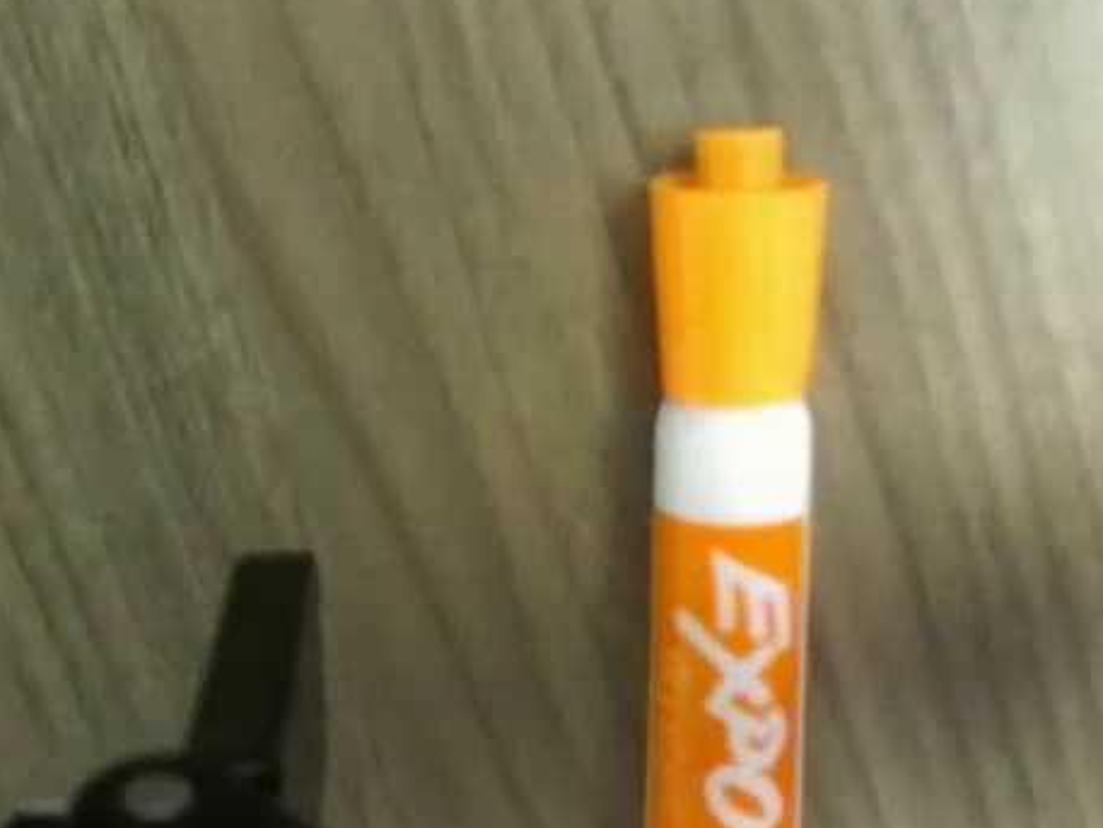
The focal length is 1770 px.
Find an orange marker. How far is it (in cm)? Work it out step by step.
Pixel: (734, 208)
Endpoints: (655, 574), (807, 576)
Span in the image = sqrt((807 - 655)^2 + (576 - 574)^2) = 152 px
True span ≈ 1.8 cm
Depth = focal length * true span / span in the image = 1770 * 1.8 / 152 = 21.0 cm
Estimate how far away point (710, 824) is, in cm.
21.2
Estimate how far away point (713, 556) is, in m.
0.20
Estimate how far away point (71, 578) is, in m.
0.22
